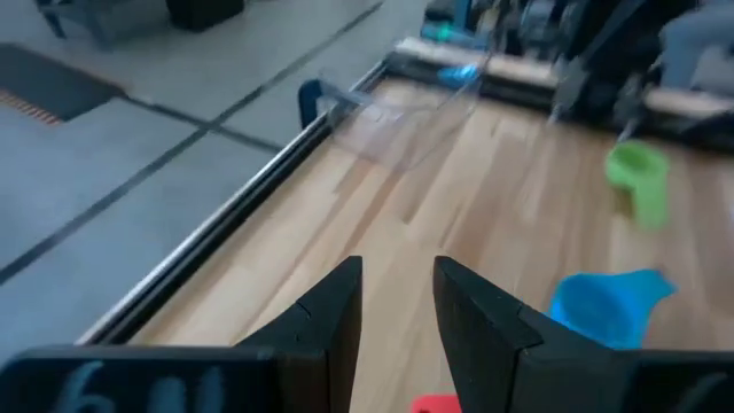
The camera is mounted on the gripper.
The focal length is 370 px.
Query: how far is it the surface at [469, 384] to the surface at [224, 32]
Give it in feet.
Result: Straight line: 12 feet.
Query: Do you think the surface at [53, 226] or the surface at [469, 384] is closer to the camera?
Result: The surface at [469, 384], by the look of it.
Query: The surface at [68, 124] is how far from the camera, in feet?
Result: Around 7 feet.
